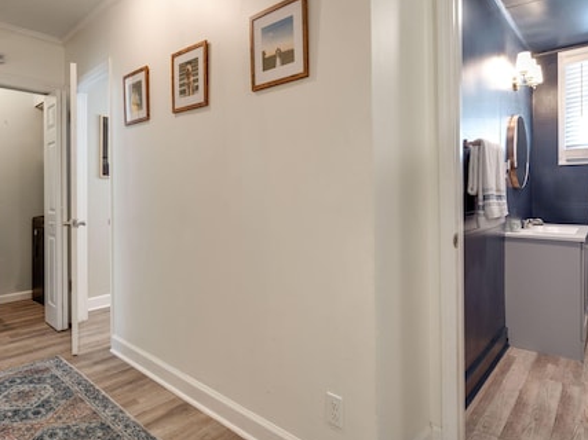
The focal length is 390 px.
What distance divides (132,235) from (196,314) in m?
0.82

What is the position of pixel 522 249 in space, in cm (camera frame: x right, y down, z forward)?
(166, 21, 281)

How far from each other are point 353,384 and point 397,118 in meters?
1.00

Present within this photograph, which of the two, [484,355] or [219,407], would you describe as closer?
[219,407]

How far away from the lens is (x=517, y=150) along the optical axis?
3088 millimetres

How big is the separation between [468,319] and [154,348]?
1.88 metres

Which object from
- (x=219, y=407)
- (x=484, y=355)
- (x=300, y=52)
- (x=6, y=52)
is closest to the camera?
(x=300, y=52)

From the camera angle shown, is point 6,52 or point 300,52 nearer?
point 300,52

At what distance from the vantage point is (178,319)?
2289 mm

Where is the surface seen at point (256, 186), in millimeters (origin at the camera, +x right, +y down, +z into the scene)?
(-167, -158, 1741)

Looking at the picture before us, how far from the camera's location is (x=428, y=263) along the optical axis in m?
1.70

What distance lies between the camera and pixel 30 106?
4.38m

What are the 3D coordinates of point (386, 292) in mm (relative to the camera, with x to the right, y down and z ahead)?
(339, 259, 1431)

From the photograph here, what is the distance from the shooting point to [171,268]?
230 centimetres

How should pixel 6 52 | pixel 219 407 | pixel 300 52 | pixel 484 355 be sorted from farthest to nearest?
pixel 6 52 → pixel 484 355 → pixel 219 407 → pixel 300 52

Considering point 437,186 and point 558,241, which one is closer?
point 437,186

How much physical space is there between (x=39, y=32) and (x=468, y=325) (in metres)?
4.02

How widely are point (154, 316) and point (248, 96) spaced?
1534 millimetres

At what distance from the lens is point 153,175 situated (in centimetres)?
239

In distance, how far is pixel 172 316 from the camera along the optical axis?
233cm

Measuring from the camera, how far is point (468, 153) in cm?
205

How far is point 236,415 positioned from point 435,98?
1.74 metres

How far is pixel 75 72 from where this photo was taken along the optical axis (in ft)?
8.39
